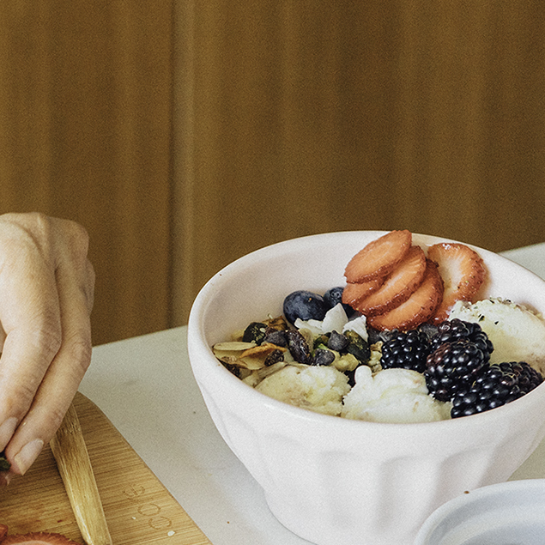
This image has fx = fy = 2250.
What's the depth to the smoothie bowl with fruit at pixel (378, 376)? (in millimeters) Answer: around 877 mm
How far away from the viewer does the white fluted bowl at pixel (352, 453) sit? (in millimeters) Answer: around 850 mm
